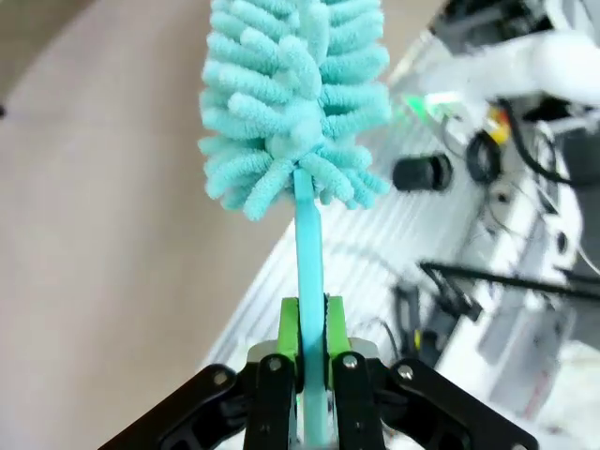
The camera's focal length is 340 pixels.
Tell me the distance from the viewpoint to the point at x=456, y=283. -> 69.3 cm
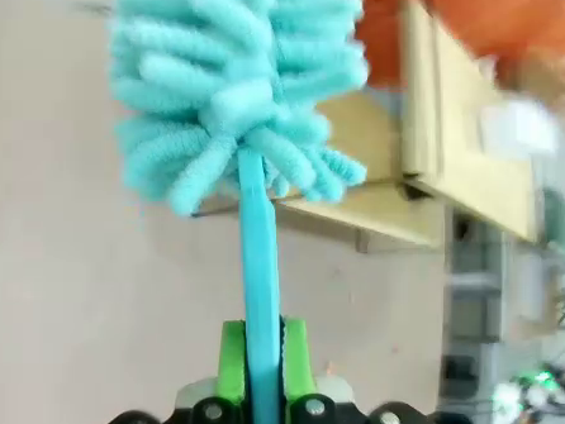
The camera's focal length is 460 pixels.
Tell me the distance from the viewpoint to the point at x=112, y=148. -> 55.6 cm
